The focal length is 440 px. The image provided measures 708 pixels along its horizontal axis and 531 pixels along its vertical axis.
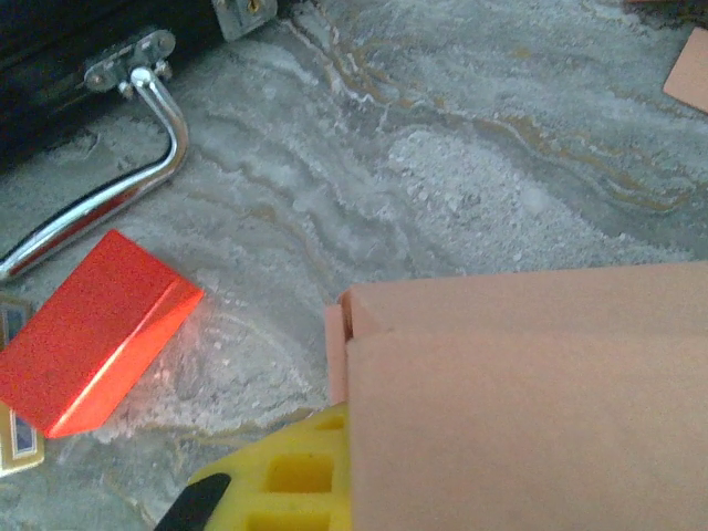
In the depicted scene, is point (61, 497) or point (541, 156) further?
point (541, 156)

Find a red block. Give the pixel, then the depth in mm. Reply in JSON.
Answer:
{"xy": [94, 333], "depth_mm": 132}

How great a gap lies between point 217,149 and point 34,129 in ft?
0.211

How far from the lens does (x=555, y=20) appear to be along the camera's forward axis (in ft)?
0.681

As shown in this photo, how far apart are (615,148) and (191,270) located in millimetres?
189

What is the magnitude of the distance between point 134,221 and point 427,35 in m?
0.154

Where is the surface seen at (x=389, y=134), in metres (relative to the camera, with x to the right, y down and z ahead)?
(0.013, -0.057, 0.188)

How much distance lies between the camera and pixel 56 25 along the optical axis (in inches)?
5.27

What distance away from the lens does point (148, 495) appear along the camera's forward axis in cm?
14.9

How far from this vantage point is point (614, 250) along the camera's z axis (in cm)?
18.0

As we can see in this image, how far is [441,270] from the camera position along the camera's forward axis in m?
0.174

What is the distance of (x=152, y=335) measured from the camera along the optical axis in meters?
0.146

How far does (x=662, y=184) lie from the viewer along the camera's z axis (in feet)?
0.617

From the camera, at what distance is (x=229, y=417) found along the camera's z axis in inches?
6.16

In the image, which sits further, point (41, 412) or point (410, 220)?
point (410, 220)

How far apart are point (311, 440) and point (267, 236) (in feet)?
0.370

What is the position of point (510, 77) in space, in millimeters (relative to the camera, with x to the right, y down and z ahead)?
(69, -87, 198)

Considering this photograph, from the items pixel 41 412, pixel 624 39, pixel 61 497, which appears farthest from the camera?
pixel 624 39
